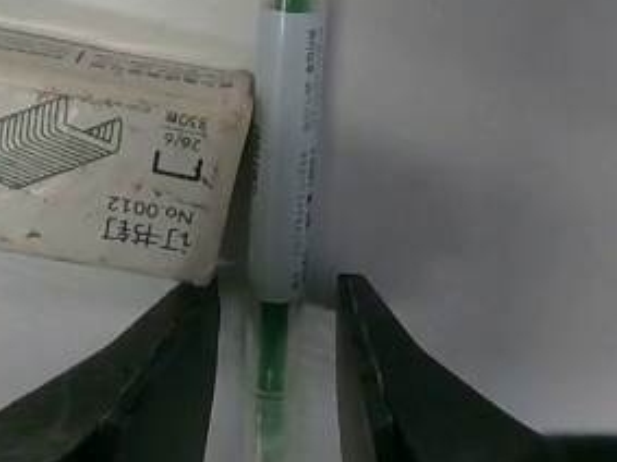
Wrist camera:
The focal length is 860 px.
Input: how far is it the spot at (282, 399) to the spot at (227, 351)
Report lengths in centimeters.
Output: That's roughly 1.4 cm.
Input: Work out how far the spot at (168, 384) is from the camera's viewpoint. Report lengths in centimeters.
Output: 10.3 cm from the camera.
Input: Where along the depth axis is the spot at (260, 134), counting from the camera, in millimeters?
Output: That's 134 mm.
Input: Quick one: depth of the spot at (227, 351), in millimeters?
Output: It's 156 mm away.
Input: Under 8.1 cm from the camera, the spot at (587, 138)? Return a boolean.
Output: False
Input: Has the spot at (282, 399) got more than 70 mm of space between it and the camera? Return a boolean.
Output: True
